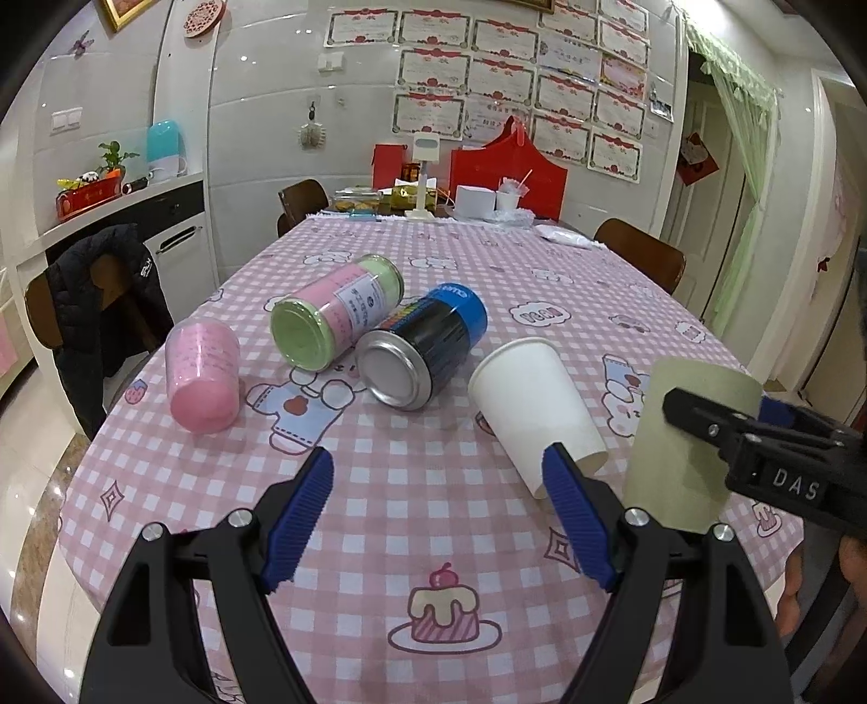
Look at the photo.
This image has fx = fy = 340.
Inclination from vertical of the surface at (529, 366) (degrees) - 63 degrees
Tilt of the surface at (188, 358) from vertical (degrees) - 80 degrees
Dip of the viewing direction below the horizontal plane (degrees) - 34 degrees
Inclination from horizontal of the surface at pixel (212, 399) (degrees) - 86 degrees
